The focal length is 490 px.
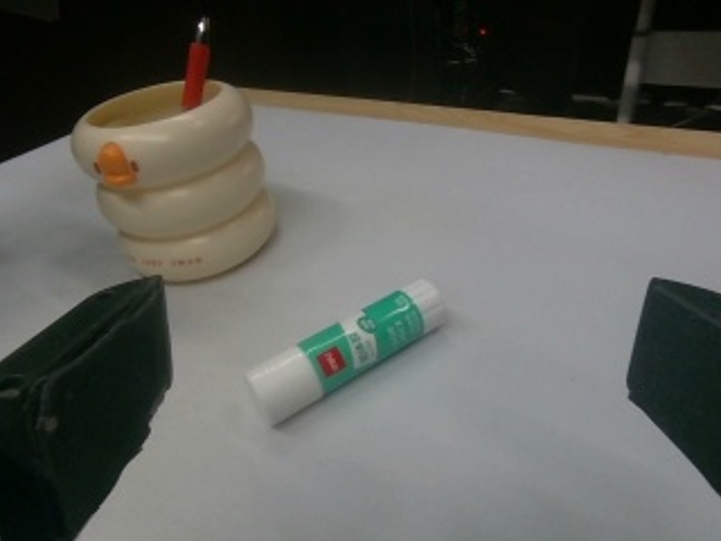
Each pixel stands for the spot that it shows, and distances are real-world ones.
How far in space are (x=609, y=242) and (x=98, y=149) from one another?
0.283 meters

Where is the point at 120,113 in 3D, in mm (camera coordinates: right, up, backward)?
(-148, 97, -297)

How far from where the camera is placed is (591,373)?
0.697ft

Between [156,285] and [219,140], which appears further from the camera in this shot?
[219,140]

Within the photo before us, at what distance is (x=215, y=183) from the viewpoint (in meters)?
0.270

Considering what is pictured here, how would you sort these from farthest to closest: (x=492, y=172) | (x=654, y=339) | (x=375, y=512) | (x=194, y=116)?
(x=492, y=172) > (x=194, y=116) > (x=375, y=512) > (x=654, y=339)

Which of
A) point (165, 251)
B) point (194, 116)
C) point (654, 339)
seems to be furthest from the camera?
point (165, 251)

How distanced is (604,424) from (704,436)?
5.24 inches

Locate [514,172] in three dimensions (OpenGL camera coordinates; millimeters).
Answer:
(113, 72, -361)

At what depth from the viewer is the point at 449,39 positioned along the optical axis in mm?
1831

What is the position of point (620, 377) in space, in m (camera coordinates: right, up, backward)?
(0.110, -0.045, -0.209)

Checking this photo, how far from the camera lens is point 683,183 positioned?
0.322m

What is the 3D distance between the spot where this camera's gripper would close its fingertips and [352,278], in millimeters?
174

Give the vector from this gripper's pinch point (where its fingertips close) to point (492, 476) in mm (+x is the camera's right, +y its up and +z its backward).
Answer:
(42, -69, -68)

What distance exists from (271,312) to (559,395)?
0.150 m

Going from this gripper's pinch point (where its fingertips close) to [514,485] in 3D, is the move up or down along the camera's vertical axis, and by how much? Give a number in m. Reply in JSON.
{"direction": "down", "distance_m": 0.071}

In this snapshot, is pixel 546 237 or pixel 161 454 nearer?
pixel 161 454

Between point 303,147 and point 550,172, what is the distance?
0.217 meters

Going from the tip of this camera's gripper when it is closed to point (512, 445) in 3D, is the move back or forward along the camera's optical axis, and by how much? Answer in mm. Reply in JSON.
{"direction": "forward", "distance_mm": 78}

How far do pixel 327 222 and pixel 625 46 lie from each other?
1.795 m

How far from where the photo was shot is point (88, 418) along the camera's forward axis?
63 mm

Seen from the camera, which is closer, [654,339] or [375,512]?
[654,339]

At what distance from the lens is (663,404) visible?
0.257 ft

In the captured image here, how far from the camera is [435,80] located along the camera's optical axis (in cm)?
161.8

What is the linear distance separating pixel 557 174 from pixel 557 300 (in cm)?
13.8

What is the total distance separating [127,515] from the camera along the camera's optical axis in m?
0.185

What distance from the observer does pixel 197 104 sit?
29.7 cm
